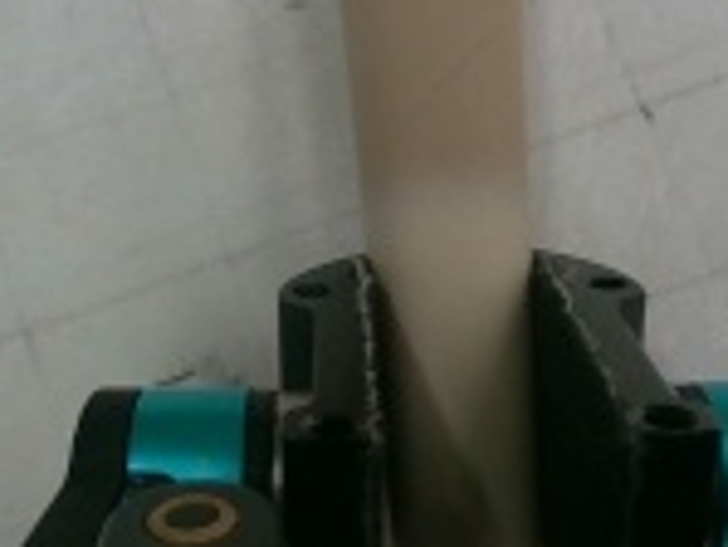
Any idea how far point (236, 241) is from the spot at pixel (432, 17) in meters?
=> 0.037 m.
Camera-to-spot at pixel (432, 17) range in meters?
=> 0.090 m.
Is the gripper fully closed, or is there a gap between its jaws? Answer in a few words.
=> Open, with a gap
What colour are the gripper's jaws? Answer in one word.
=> Black
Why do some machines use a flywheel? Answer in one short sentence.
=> A flywheel stores spinning energy and helps keep the machine's speed steady.
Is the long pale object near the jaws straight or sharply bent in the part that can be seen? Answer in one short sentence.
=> The visible part of the long pale object looks straight.
